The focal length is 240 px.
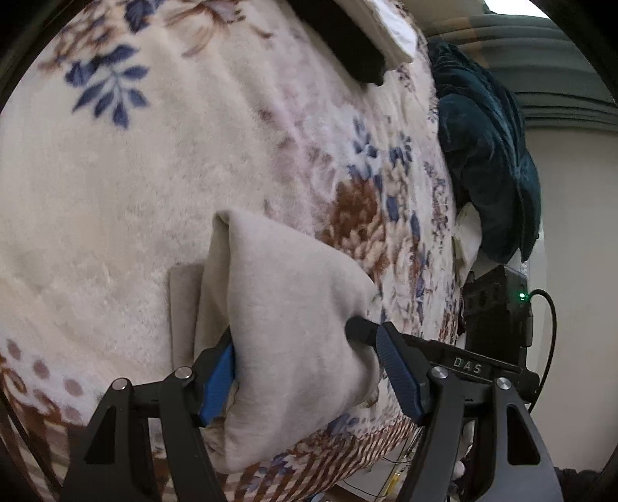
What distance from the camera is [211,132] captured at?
13.4cm

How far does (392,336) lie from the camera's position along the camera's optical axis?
9.6 cm

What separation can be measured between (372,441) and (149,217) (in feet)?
1.541

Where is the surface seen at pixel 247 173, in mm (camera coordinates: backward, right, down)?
(-158, -50, -63)

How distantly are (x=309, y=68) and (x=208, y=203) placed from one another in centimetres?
20.0

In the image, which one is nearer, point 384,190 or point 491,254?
point 384,190

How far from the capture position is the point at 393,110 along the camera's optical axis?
0.367m

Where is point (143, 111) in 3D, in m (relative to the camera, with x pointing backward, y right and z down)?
(-0.094, -0.107, -0.092)

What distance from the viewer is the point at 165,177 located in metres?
0.114

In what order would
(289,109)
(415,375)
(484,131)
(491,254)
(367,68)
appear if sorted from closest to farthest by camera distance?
(415,375), (289,109), (367,68), (484,131), (491,254)

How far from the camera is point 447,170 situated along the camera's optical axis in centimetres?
65.9

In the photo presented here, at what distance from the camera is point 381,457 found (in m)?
0.392

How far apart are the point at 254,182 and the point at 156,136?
8.1 cm

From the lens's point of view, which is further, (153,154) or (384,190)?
(384,190)

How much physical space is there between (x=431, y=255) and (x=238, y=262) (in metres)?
0.521

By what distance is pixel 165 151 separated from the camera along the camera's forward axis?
11.1 cm

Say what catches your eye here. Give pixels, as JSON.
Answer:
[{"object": "grey cloth", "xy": [286, 328]}, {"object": "blanket", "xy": [116, 193]}]

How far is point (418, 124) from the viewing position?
1.535 feet
